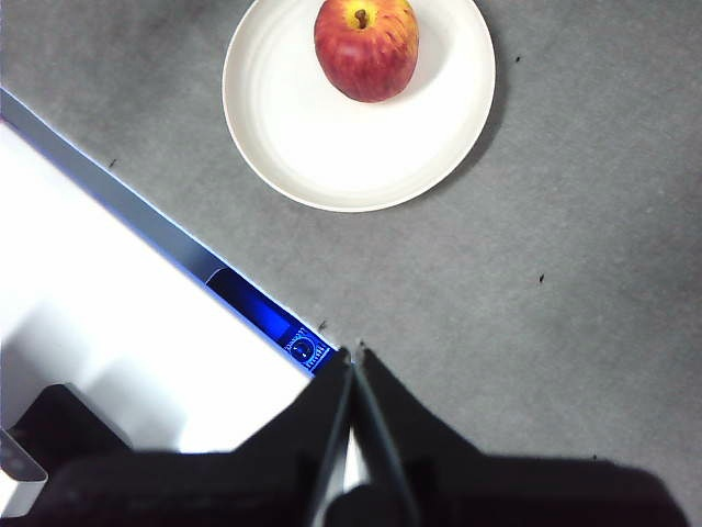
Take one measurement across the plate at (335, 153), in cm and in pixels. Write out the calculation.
Actual size: about 19.6 cm
Edge pixels: (224, 105), (489, 105)
Apparent size = 489 - 224 = 265 px
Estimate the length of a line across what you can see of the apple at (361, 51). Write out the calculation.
Actual size: about 6.8 cm
Edge pixels: (316, 51), (417, 51)
Apparent size = 417 - 316 = 101 px
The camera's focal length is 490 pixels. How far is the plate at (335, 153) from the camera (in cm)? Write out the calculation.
Depth = focal length * actual size / apparent size = 490 * 19.6 / 265 = 36.2 cm
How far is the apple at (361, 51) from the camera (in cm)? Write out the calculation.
Depth = focal length * actual size / apparent size = 490 * 6.8 / 101 = 33.0 cm
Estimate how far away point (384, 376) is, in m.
0.102
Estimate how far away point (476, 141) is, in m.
0.371
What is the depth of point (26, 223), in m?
0.403
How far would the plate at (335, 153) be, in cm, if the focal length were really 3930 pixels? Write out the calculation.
Depth = focal length * actual size / apparent size = 3930 * 19.6 / 265 = 290.7 cm
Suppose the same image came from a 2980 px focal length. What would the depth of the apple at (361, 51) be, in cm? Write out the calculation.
Depth = focal length * actual size / apparent size = 2980 * 6.8 / 101 = 200.6 cm
